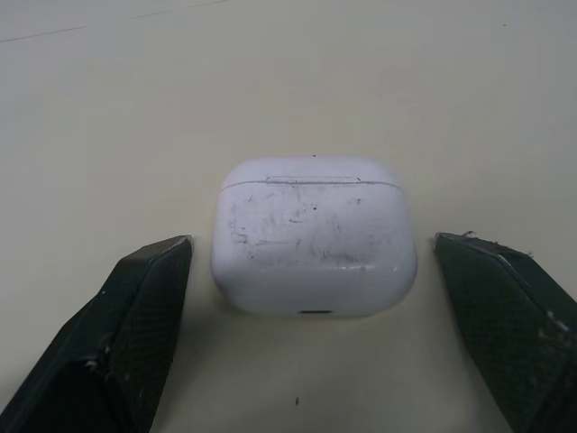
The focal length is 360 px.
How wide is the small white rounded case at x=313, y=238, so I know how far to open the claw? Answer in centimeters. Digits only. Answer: 5
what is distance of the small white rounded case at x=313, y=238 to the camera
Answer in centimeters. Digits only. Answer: 8
